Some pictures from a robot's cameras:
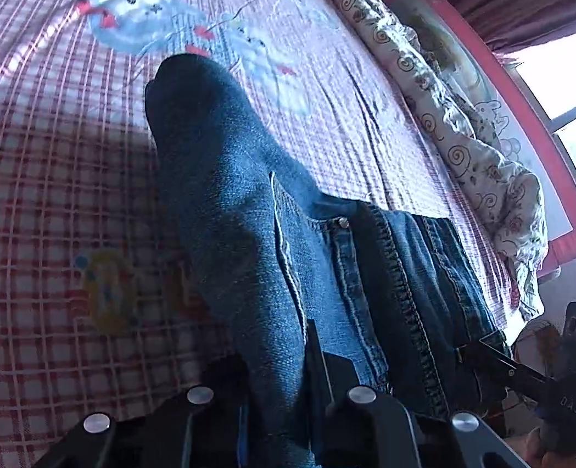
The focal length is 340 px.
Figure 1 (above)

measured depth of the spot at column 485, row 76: 125.7 cm.
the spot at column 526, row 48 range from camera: 140.5 cm.
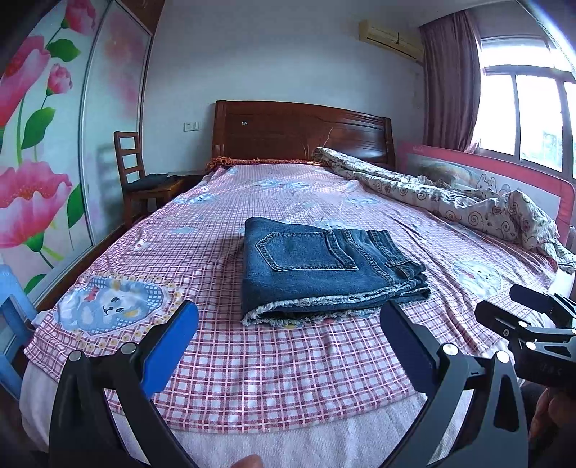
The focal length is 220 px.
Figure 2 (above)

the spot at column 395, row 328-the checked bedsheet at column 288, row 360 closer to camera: The spot at column 395, row 328.
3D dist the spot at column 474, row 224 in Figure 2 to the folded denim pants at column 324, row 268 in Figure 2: 71.1 cm.
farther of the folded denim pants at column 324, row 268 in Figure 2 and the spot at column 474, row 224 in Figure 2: The spot at column 474, row 224 in Figure 2.
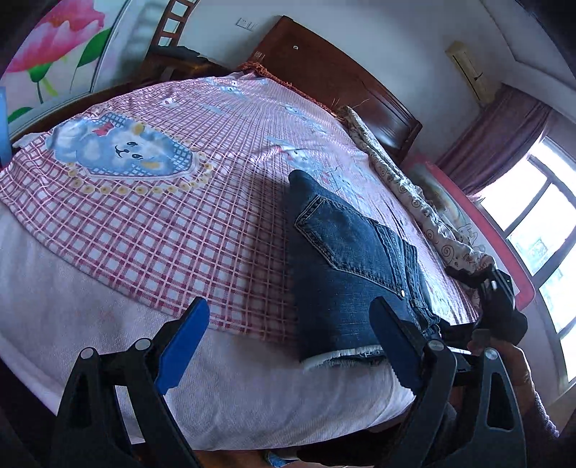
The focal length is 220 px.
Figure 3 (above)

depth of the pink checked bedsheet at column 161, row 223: 15.3 cm.
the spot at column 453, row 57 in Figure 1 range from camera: 134.5 cm.
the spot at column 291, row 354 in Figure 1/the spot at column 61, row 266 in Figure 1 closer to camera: The spot at column 291, row 354 in Figure 1.
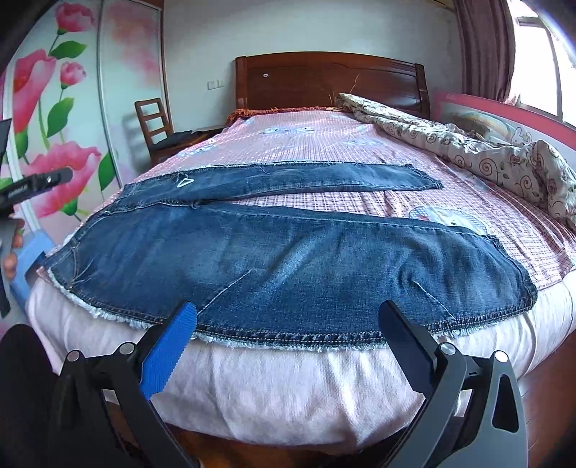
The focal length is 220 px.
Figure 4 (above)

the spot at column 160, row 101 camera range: 133.0 cm.
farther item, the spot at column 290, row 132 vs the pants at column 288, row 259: The spot at column 290, row 132.
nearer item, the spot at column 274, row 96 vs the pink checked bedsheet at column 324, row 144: The pink checked bedsheet at column 324, row 144.
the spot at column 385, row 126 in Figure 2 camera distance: 190.9 cm.
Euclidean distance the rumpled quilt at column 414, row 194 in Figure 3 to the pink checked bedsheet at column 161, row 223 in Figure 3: 112.0 cm.
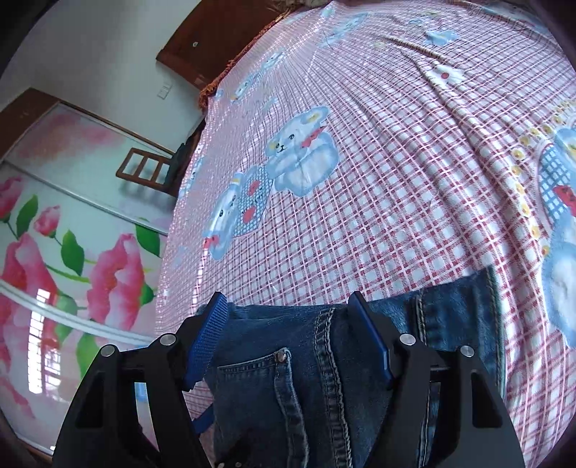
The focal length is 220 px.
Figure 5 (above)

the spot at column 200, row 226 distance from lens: 43.7 cm.
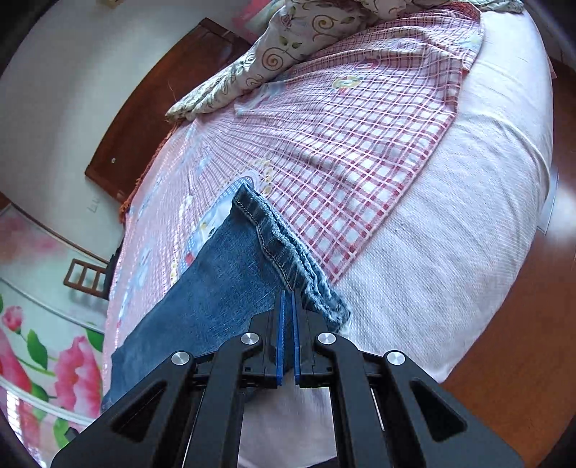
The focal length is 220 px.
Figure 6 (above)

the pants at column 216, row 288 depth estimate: 17.6 cm.
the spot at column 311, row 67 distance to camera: 27.9 cm.
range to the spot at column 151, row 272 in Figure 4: 22.8 cm.
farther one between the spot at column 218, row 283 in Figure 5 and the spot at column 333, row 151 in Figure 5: The spot at column 218, row 283 in Figure 5.
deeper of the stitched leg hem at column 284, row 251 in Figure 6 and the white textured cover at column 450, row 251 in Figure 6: The stitched leg hem.
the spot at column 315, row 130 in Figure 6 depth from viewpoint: 19.2 cm.
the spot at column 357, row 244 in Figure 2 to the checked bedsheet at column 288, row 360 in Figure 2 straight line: 24.2 cm.
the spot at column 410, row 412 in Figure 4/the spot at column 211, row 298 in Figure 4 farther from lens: The spot at column 211, row 298 in Figure 4.
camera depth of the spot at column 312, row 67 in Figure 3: 140.3 cm.
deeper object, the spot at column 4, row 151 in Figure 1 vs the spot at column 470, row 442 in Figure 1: The spot at column 4, row 151 in Figure 1.
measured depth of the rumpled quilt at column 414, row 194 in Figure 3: 96.8 cm.
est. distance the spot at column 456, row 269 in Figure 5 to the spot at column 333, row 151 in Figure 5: 17.1 cm.
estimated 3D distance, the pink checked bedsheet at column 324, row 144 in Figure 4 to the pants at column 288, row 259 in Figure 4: 59.6 cm.
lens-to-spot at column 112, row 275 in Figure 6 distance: 123.0 cm.
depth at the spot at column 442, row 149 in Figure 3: 199.7 cm.
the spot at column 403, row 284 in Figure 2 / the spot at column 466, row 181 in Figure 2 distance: 156.1 cm.
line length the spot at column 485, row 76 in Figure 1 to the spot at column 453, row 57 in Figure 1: 19.5 cm.
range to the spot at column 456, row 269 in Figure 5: 10.6 cm.
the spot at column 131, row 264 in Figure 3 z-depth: 12.0 cm.
